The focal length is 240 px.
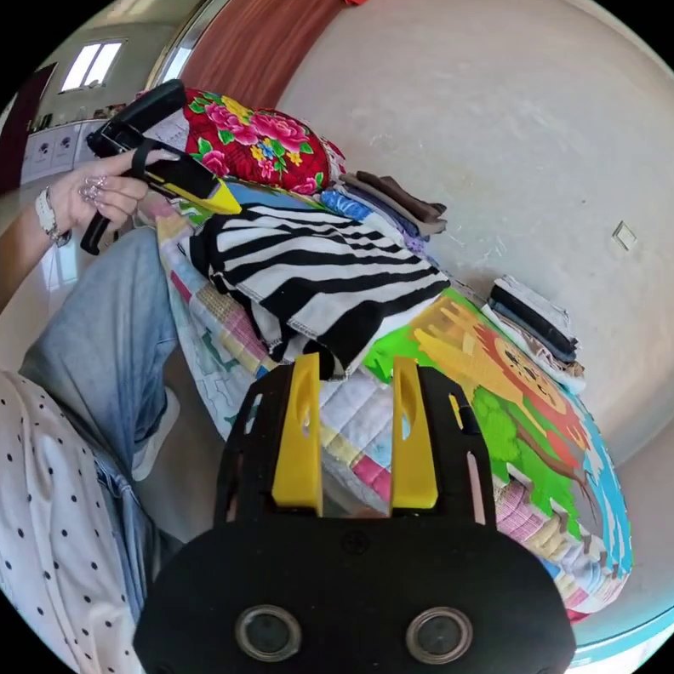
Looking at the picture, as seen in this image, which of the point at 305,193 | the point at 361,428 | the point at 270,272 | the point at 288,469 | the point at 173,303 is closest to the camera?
the point at 288,469

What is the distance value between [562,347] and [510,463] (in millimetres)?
694

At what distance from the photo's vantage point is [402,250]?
759 millimetres

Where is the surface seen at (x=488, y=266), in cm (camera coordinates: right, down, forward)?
(73.2, -35.9, 100.3)

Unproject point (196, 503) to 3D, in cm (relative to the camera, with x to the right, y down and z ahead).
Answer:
(-44.4, 49.0, 54.7)

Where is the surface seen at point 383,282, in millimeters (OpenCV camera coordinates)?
(83, -100, 424)

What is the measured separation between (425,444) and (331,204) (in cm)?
101.5

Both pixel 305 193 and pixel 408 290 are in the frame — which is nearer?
pixel 408 290

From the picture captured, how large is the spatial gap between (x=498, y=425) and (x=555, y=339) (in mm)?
642

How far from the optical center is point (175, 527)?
18.11 inches

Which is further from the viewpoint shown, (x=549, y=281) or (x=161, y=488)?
(x=549, y=281)

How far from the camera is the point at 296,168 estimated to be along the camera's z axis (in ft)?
2.876

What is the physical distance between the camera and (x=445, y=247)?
1.087 m

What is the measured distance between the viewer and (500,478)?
18.4 cm

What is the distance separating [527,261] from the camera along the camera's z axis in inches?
35.08

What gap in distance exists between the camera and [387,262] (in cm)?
57.5

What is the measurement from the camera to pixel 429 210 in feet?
2.819

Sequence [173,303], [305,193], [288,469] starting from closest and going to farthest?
[288,469] < [173,303] < [305,193]

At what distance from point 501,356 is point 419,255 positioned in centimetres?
76.7

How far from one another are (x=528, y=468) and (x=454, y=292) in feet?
2.204

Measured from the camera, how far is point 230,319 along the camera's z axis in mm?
311

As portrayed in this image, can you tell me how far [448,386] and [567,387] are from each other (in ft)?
3.121

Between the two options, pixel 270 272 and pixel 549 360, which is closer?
pixel 270 272
